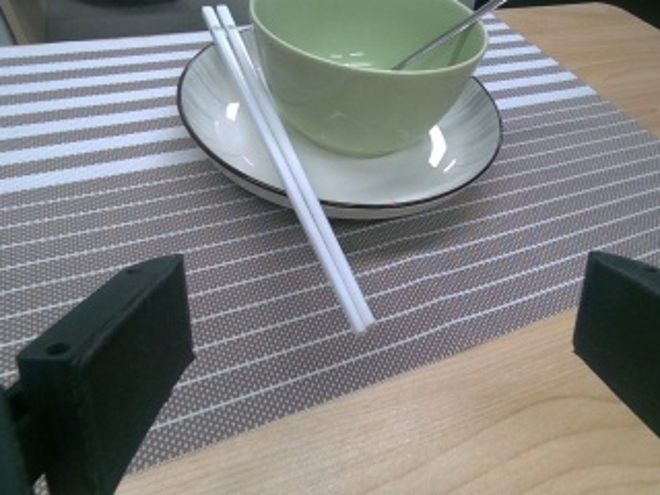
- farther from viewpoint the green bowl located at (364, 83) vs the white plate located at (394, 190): The white plate
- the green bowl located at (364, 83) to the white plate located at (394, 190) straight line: 6.5 cm
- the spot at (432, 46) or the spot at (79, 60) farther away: The spot at (79, 60)
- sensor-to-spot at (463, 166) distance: 24.2 cm
